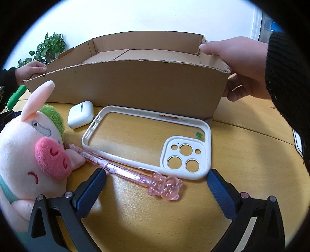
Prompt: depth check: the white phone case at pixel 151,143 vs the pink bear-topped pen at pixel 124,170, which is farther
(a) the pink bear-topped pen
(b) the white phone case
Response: b

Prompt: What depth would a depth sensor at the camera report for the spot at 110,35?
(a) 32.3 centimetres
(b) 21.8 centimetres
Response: a

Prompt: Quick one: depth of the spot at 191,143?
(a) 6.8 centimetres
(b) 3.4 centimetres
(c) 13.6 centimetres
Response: c

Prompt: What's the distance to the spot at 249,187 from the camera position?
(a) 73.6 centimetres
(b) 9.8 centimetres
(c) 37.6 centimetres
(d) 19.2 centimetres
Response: b

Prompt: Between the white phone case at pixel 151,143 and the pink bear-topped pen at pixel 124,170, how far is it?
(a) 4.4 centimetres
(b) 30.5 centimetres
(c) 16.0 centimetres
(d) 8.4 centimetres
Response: a

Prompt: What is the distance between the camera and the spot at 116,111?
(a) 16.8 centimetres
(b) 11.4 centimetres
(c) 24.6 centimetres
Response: a

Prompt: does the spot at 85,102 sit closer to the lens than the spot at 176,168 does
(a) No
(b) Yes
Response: a

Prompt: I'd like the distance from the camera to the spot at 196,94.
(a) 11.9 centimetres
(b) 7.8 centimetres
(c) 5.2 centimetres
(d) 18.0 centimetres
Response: a

